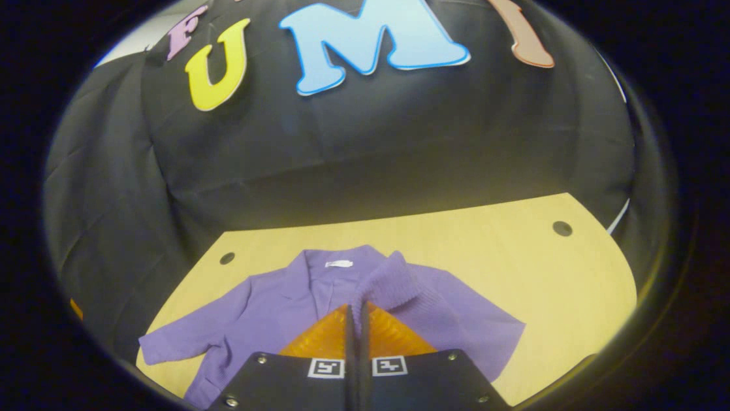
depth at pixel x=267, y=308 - 31 centimeters.
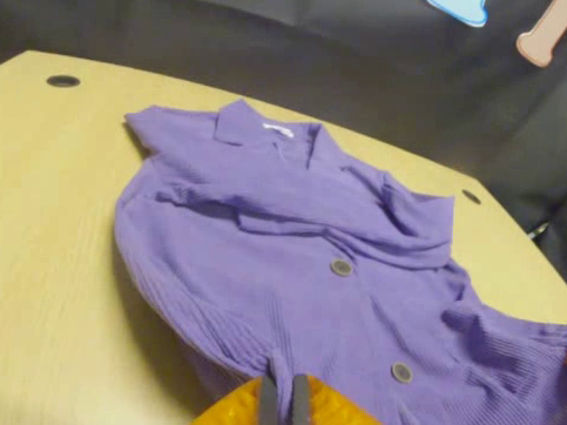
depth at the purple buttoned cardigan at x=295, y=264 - 36 centimeters.
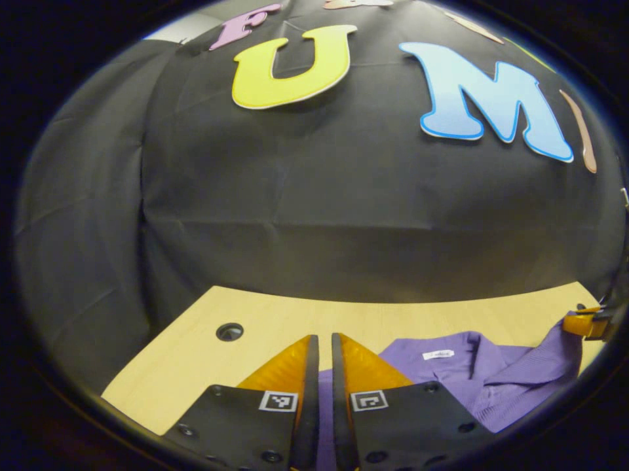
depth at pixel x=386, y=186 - 29 centimeters.
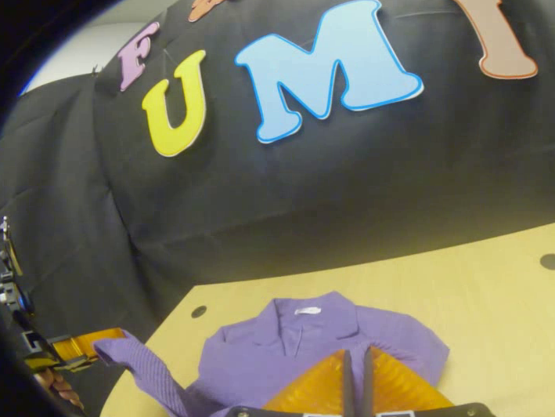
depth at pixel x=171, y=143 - 65 centimeters.
